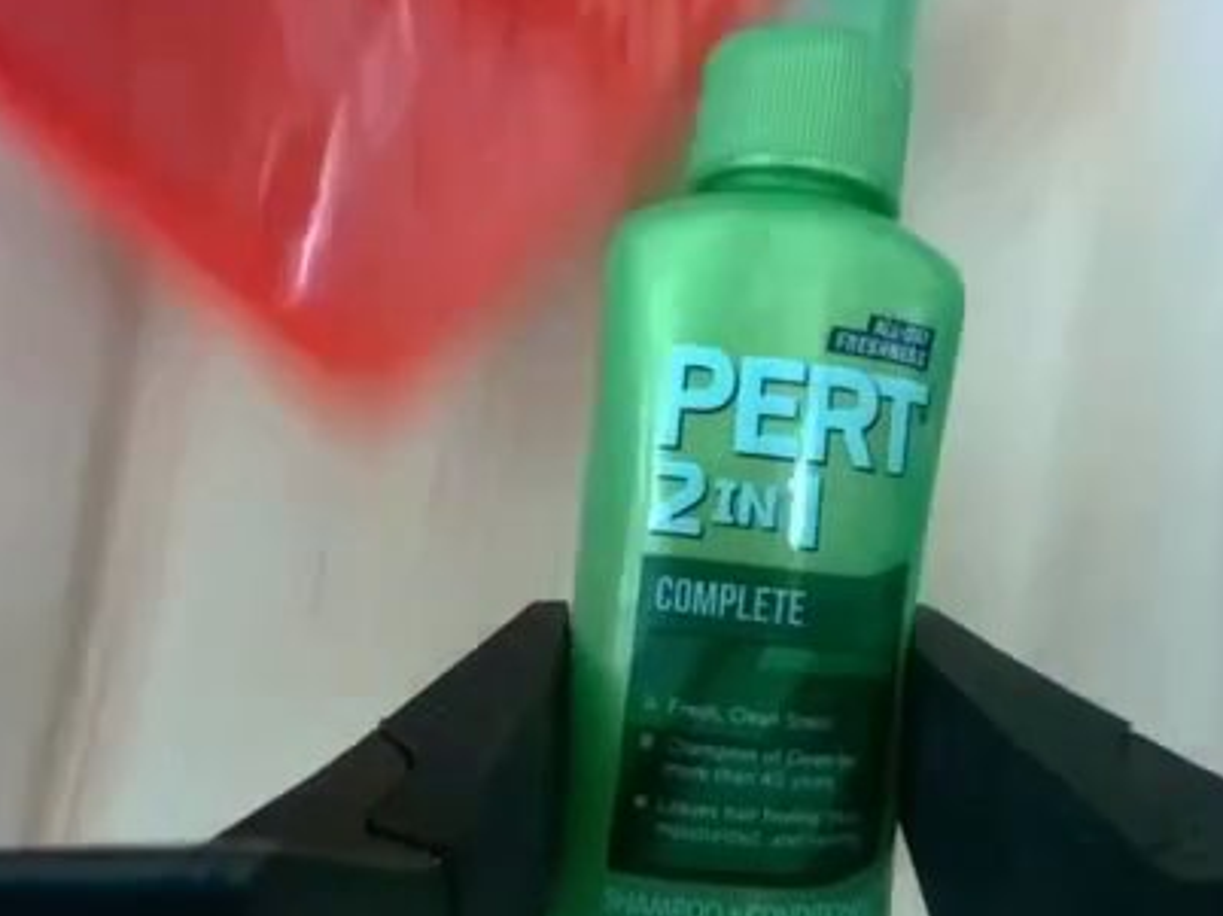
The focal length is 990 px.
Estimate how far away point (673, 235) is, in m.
0.088
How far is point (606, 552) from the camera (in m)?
0.088
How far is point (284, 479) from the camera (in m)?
0.180
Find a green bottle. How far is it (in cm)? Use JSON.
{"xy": [783, 302], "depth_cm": 8.5}
